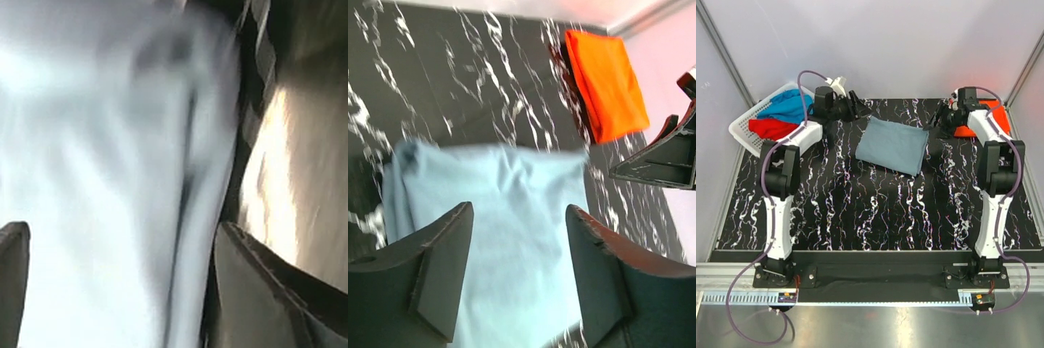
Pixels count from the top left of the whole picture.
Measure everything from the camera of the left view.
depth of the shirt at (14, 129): 0.227 m
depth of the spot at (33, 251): 0.247 m
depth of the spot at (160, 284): 0.216 m
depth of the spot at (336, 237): 0.201 m
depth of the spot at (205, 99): 0.182 m
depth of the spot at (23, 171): 0.233 m
